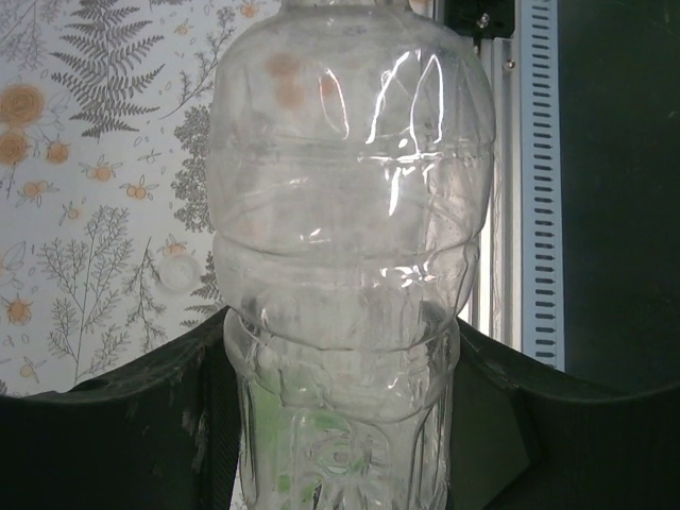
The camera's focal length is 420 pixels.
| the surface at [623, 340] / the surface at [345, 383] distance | 16.0 in |
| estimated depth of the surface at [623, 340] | 15.0 in |
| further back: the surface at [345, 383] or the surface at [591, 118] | The surface at [591, 118] |
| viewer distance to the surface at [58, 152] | 14.3 in |
